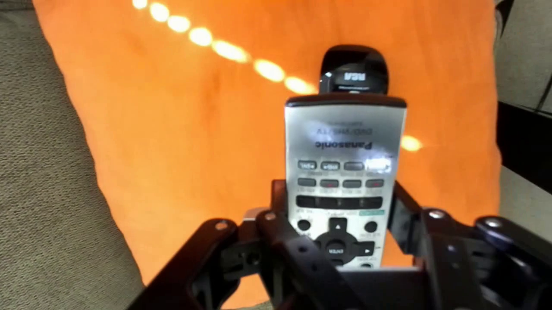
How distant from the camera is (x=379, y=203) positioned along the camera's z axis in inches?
5.73

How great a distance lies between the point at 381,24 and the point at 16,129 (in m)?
0.334

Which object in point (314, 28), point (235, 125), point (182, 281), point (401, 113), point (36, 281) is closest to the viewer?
point (182, 281)

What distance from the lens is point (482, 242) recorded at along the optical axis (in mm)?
114

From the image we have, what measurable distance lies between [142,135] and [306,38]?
0.149m

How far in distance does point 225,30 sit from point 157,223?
180 millimetres

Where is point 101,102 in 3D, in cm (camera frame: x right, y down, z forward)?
(-14.0, -4.4, 25.2)

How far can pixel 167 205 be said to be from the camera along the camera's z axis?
0.912ft

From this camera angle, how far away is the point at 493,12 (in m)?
0.258

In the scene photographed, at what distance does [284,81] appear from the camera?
0.771 ft

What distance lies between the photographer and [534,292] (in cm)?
9.9

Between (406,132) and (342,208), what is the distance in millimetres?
134

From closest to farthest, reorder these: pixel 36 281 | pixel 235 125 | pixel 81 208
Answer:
pixel 235 125
pixel 36 281
pixel 81 208

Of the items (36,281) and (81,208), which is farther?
(81,208)

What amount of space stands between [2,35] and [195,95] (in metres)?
0.219

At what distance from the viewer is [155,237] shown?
0.299 metres

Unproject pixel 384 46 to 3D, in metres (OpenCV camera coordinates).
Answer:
(0.077, -0.081, 0.230)

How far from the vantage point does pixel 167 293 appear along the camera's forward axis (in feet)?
0.278

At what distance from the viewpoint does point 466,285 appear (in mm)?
79

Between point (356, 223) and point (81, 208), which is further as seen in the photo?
point (81, 208)

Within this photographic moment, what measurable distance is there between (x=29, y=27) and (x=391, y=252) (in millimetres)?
419

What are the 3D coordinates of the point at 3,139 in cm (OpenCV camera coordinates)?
(-24.9, -1.6, 28.7)

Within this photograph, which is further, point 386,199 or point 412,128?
point 412,128
